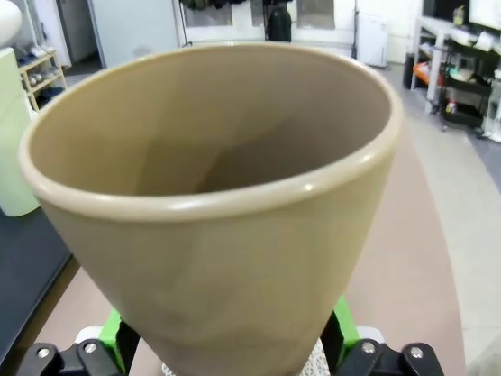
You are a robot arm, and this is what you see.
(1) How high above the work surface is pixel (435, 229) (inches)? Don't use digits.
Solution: zero inches
